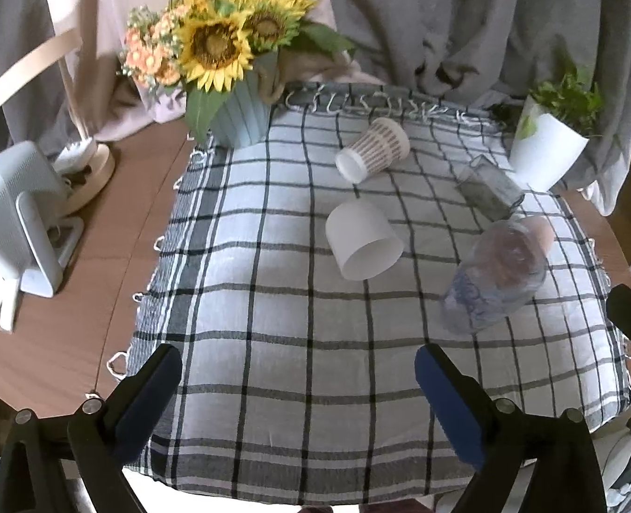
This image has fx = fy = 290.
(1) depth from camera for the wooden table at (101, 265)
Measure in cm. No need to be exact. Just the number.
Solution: 31
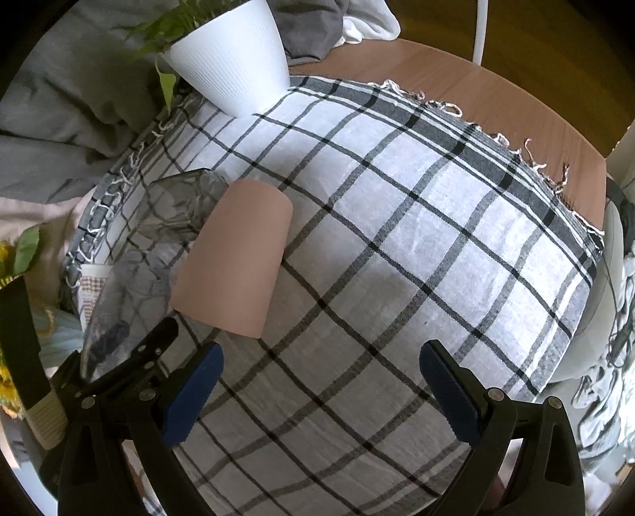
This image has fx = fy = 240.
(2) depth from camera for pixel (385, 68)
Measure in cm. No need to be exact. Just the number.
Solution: 25
